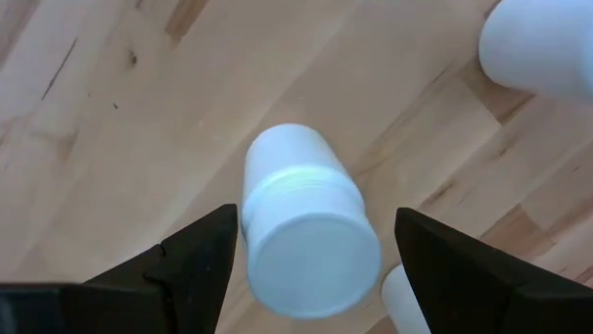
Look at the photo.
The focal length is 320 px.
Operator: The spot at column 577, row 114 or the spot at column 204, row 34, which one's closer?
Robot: spot at column 204, row 34
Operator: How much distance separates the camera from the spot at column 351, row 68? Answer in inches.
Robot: 5.2
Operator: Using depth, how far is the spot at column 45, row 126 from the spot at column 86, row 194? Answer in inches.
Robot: 1.3
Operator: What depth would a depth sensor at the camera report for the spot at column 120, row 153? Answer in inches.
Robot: 5.3
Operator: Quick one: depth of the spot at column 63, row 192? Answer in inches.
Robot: 5.4
